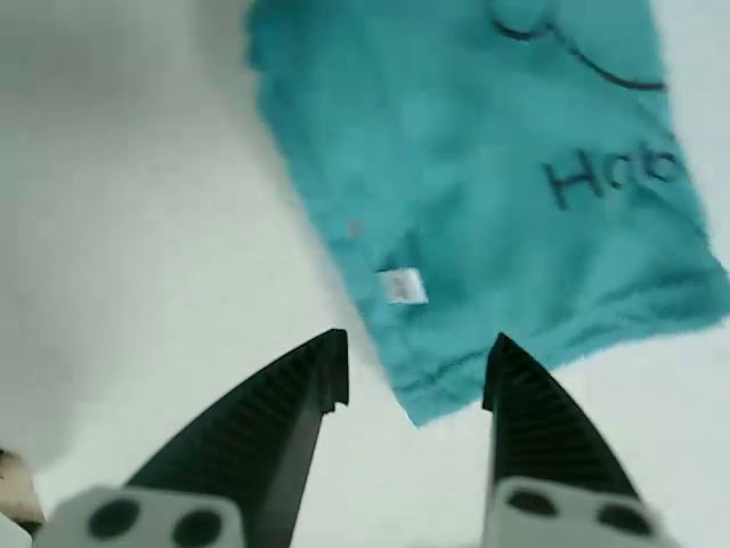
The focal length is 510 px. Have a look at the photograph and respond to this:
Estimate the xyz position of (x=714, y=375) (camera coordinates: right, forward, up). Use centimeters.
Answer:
(17.1, 26.0, -5.1)

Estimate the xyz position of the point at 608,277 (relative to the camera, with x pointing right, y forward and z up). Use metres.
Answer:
(0.095, 0.212, -0.001)

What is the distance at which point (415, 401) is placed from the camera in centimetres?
22.4

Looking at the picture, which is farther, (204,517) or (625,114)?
(625,114)

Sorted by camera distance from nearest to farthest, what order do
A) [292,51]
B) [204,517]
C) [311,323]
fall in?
[204,517], [292,51], [311,323]

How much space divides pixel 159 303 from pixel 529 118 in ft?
0.54

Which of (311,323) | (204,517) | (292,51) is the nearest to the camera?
(204,517)

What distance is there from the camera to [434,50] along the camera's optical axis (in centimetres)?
18.8

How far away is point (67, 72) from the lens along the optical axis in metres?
0.18

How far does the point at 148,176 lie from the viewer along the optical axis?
0.19 metres

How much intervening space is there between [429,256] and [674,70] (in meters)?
0.13

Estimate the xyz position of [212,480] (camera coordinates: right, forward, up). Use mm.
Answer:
(-27, 85, -34)

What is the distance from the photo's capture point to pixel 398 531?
0.855 feet

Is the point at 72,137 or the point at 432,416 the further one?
the point at 432,416

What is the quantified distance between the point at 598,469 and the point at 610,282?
0.470ft

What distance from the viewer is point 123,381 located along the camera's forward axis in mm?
215

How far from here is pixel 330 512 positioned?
9.86 inches

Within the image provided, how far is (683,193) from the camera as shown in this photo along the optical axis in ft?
0.71

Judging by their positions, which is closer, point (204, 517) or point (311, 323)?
point (204, 517)

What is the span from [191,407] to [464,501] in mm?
143

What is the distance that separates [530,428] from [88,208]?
0.18 m

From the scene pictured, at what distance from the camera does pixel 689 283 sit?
0.21 metres

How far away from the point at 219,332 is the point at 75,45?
11.7cm
